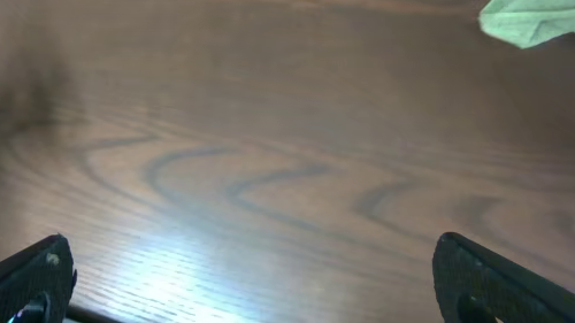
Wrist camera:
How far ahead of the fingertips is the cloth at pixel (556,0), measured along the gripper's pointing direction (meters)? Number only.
0.281
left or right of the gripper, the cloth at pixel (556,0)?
right
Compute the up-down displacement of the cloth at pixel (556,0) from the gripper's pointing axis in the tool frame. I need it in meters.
0.036 up
